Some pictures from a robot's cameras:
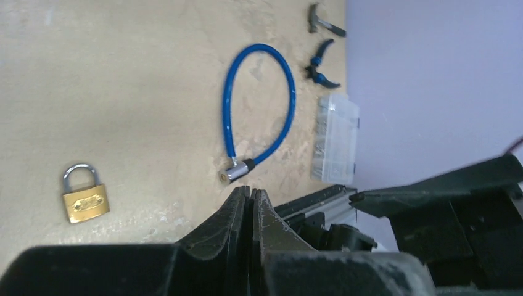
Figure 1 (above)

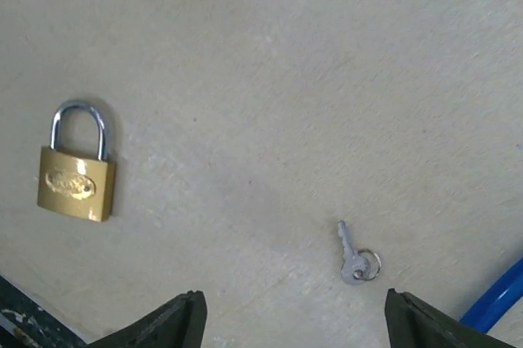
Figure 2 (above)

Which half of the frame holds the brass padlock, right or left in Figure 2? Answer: Left
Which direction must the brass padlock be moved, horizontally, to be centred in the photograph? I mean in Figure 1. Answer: Right
